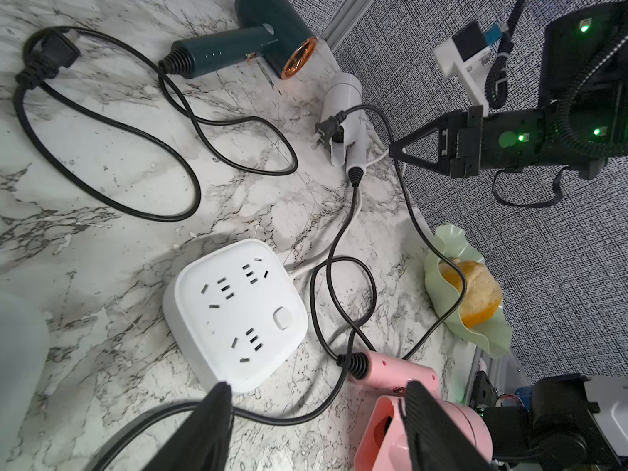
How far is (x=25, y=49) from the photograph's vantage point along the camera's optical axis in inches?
8.05

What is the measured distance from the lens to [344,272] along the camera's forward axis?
0.352 m

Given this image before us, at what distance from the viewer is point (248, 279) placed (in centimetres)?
22.1

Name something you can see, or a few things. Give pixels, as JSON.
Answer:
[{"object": "loose black cord", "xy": [282, 419]}]

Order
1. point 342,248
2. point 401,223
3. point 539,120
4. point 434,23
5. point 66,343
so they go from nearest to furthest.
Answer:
point 66,343
point 539,120
point 342,248
point 401,223
point 434,23

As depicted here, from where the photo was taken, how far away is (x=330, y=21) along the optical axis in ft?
2.162

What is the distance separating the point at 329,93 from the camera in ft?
1.472

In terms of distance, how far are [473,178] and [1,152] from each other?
2.261 feet

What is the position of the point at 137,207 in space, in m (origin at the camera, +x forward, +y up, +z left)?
(0.214, 0.020, 0.136)

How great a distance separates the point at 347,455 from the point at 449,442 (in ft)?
0.755

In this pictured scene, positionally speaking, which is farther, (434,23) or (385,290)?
(434,23)

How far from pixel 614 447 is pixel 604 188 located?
0.403 metres

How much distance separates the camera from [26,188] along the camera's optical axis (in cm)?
17.4

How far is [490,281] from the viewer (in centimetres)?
45.1

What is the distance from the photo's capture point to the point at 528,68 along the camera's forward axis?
50.3 centimetres

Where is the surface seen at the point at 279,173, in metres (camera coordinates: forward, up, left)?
(0.339, 0.070, 0.042)

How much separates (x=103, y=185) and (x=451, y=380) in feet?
1.590
